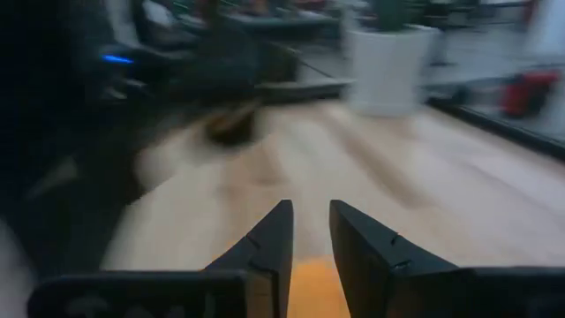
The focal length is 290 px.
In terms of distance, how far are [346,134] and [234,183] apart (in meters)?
0.20

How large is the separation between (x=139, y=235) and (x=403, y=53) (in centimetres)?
43.8

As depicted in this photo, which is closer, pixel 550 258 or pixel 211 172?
pixel 550 258

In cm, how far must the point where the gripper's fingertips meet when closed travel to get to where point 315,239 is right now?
14.8

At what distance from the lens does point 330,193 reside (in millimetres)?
309

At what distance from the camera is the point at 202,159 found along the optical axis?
1.296 feet

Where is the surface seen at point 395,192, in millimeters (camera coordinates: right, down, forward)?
(119, 34, 304)

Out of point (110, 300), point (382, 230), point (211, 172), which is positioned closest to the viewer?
point (110, 300)

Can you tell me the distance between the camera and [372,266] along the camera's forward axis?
0.232 ft

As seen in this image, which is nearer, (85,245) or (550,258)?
(85,245)

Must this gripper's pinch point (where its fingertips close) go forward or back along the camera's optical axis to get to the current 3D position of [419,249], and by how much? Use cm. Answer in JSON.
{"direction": "back", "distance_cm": 4.2}

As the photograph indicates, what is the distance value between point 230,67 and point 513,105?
3227 millimetres

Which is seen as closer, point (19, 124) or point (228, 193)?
point (19, 124)

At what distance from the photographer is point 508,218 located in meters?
0.26

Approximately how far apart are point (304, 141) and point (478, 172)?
0.740ft

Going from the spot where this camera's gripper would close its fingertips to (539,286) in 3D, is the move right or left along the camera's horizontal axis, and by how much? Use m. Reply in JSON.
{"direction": "right", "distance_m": 0.020}

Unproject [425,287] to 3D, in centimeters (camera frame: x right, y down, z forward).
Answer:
(2.5, 2.2, 5.0)

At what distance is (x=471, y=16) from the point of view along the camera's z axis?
378.3 cm

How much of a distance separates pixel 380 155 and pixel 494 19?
462.9 cm

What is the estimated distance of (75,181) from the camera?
101mm

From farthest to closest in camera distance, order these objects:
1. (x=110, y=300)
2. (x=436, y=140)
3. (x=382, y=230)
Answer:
(x=436, y=140), (x=382, y=230), (x=110, y=300)

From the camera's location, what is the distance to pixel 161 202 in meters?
0.31

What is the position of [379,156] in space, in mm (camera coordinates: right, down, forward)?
(127, -5, 377)

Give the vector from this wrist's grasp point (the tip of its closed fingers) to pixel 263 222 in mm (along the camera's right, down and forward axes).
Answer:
(-16, -1, -26)

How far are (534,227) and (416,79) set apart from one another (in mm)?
295

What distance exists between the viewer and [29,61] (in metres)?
0.10

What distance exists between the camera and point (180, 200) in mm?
309
